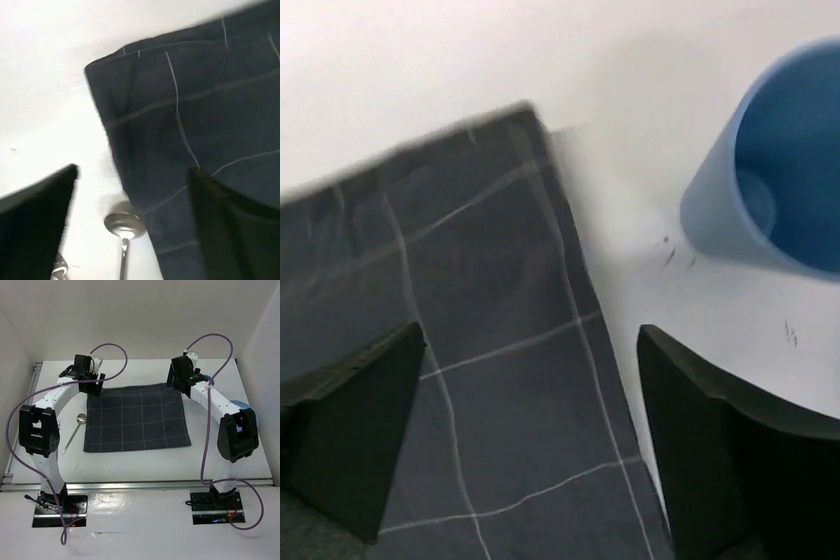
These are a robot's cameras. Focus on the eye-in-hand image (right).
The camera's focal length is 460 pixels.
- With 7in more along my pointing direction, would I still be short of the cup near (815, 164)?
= no
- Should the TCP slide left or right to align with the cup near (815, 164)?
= right
